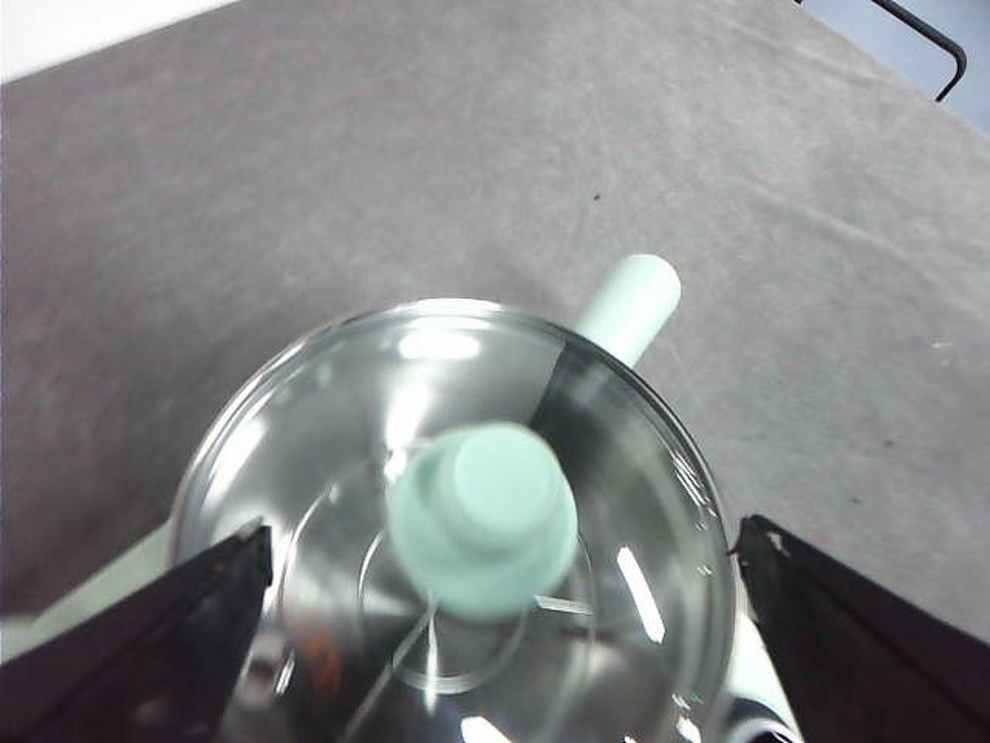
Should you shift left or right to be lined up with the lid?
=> Left!
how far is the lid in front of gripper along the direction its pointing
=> Around 3.8 cm to go.
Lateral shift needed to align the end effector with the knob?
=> I'd say 0.6 cm to the left.
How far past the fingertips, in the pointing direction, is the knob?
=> 3.4 cm from the fingertips.
